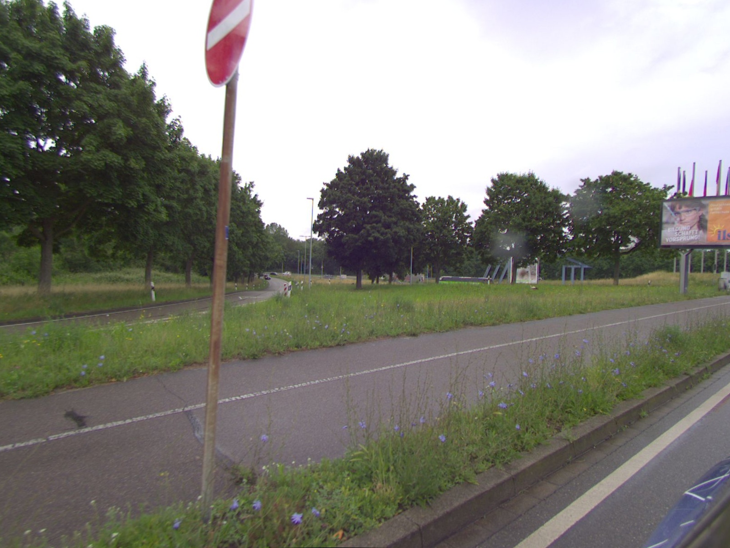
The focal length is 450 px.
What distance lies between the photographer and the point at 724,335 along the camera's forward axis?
937 cm

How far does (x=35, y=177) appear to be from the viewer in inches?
695

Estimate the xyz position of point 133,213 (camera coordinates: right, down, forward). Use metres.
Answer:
(-10.20, -2.54, 19.32)

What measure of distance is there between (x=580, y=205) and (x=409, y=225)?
2120 cm

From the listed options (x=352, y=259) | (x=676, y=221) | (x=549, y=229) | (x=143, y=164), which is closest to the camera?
(x=143, y=164)

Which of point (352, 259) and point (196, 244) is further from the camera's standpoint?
point (352, 259)

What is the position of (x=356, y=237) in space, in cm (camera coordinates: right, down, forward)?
(-89, -346, 4476)

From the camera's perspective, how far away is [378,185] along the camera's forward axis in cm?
4731

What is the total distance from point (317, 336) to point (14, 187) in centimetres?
1561

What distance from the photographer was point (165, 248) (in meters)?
31.7

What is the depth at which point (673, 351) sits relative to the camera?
7605 mm

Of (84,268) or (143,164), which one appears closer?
(143,164)

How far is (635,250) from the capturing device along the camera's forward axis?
55.2 metres

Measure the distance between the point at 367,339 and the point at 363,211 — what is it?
44289 mm

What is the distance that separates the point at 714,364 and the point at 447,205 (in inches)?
2193

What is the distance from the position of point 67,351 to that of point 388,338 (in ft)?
16.7

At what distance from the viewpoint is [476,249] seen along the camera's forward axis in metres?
61.6

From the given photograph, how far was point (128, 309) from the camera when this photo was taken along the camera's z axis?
19797 mm

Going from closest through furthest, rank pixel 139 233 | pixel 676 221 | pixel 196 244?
pixel 139 233 < pixel 676 221 < pixel 196 244

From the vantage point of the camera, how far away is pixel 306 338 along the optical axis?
7566 millimetres

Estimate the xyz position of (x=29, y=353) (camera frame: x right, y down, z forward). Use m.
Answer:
(-4.38, 1.00, 5.66)

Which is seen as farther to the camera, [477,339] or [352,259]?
[352,259]

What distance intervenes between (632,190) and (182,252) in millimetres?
46095
